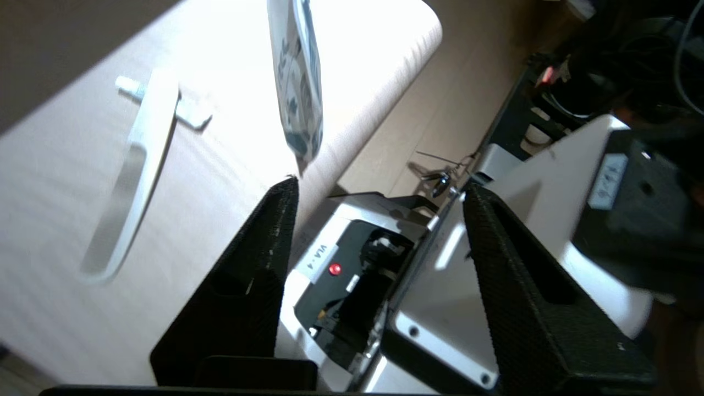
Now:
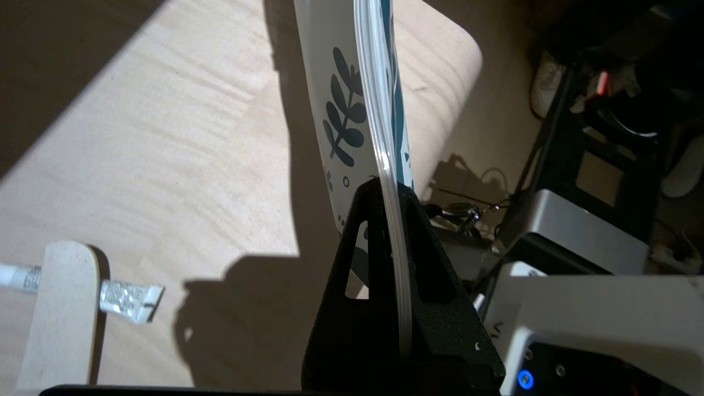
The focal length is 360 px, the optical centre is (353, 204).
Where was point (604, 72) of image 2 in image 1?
[549, 67]
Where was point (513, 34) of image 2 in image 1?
[511, 69]
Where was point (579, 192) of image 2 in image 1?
[521, 151]
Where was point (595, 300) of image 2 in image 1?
[501, 184]
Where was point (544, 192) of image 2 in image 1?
[494, 145]
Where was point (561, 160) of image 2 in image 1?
[510, 127]
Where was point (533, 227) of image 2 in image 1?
[481, 169]
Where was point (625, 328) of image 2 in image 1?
[511, 188]
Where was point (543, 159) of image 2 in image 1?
[496, 124]
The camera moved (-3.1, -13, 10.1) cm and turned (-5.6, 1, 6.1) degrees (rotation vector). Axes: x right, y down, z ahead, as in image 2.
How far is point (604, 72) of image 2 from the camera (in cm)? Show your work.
Same point in image 1: (549, 67)
Lens distortion: small
Corrected for the turn = (549, 67) rotated by (5.6, -1, -6.1) degrees = (532, 6)
Parallax in x = 532 - 604 = -72 px
Pixels from centre = 532 - 353 = 179 px
Depth = (focal length * move right - pixels from centre * move ahead) / parallax = (360 * (-3.1) - 179 * 10.1) / (-72) = (-1116 - 1807.9) / (-72) = -2923.9 / (-72) = 40.6 cm
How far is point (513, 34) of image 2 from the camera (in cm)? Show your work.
Same point in image 1: (511, 69)
Lens distortion: small
Corrected for the turn = (511, 69) rotated by (5.6, -1, -6.1) degrees = (493, 12)
Parallax in y = 12 - 34 = -22 px
Pixels from centre = 12 - 204 = -192 px
Depth = (focal length * move down - pixels from centre * move ahead) / parallax = (360 * (-13) - (-192) * 10.1) / (-22) = (-4680 - (-1939.2)) / (-22) = -2740.8 / (-22) = 124.6 cm
